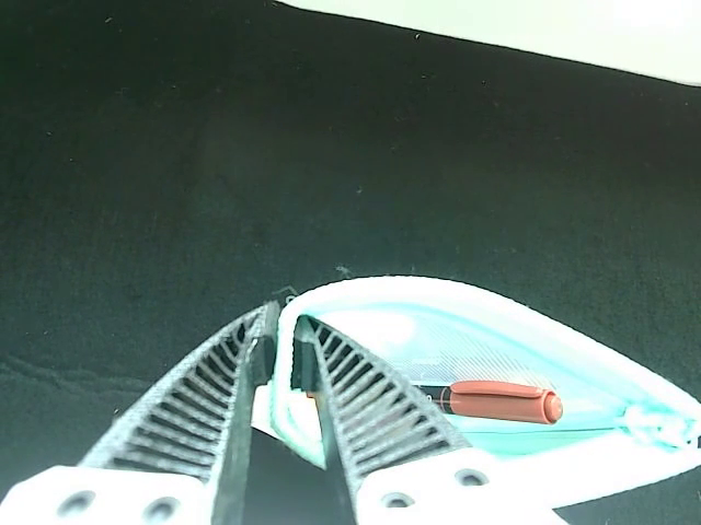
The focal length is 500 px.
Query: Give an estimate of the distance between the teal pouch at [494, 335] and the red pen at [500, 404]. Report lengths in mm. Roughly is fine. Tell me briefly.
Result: Looks like 24 millimeters.
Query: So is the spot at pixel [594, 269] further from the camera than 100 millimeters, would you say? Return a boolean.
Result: True
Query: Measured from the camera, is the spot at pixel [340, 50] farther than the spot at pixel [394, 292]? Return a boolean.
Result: True
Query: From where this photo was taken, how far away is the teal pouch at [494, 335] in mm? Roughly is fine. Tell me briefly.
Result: The teal pouch at [494, 335] sits about 158 millimeters away.
